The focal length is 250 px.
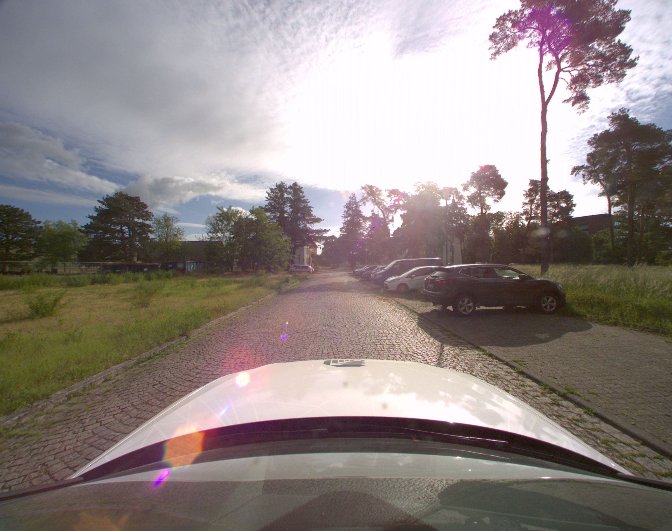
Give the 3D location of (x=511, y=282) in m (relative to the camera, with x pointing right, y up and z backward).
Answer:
(5.23, -0.55, -7.70)

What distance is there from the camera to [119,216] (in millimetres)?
59352

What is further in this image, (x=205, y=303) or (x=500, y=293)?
(x=205, y=303)

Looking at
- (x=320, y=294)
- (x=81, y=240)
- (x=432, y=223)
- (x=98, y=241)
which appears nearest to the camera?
(x=320, y=294)

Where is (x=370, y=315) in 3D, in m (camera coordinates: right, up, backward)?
(0.89, -1.54, -7.63)

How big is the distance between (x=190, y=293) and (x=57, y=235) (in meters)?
74.4

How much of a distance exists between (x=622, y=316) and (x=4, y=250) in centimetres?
10924

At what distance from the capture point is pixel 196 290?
1368 centimetres

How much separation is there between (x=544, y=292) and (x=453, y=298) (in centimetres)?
291

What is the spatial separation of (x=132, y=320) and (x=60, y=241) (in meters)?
79.9

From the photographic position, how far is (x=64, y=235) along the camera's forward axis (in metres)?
58.3

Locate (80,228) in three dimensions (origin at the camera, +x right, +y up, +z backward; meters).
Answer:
(-62.77, 8.40, -60.69)

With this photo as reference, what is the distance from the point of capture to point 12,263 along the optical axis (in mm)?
58204

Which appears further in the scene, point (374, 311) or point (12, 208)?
point (12, 208)

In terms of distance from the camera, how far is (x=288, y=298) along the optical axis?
472 inches

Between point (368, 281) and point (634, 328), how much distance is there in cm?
1877

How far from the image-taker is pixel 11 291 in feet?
47.0

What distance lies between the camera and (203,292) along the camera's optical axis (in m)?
13.1

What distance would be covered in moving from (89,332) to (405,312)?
8.03 metres

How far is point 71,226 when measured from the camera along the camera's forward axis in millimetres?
59983

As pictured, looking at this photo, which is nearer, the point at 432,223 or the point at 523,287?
the point at 523,287

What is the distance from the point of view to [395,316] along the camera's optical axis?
7.45m

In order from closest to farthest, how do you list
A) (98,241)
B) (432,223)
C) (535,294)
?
(535,294) → (432,223) → (98,241)
